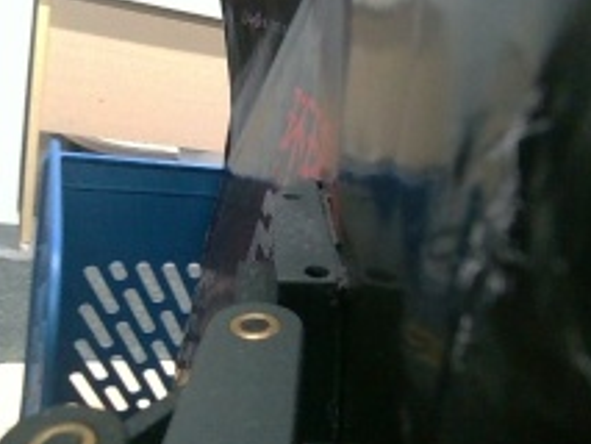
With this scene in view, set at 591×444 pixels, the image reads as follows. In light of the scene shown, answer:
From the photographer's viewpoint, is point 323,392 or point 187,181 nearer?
point 323,392

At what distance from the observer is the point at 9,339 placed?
1.296 metres

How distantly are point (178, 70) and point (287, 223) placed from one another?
146.3cm

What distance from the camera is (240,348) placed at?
6.9 cm

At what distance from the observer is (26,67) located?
1348mm

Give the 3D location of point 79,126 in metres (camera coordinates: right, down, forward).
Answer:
(-0.541, -0.239, 1.476)

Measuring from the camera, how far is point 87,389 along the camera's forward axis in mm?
271

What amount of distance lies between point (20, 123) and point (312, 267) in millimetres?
1501

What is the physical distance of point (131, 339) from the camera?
10.43 inches

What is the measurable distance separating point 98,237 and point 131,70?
130.6 centimetres

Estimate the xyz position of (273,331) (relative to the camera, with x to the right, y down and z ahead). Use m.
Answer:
(-0.003, 0.013, 0.072)

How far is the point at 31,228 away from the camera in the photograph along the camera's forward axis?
5.157 feet

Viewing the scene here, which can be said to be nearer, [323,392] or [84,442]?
[84,442]

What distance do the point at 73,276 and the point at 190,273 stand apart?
47 mm

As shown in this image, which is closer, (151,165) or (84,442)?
(84,442)

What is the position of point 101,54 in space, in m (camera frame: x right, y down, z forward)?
(-0.461, -0.398, 1.394)

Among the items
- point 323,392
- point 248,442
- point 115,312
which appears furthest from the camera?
point 115,312

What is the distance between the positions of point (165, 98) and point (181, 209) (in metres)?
1.341

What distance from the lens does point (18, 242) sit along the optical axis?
5.137 feet

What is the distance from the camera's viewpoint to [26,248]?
156.8 centimetres

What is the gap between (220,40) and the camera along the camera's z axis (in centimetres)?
147.4

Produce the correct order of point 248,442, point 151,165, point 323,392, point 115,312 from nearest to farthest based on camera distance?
1. point 248,442
2. point 323,392
3. point 151,165
4. point 115,312

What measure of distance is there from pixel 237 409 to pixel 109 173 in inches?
6.85
